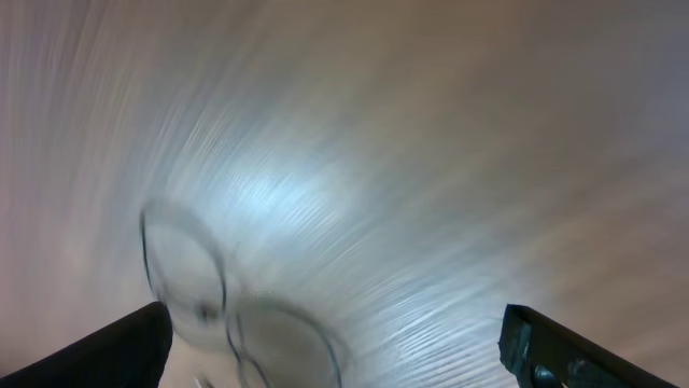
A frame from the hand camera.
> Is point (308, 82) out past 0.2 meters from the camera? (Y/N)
Y.
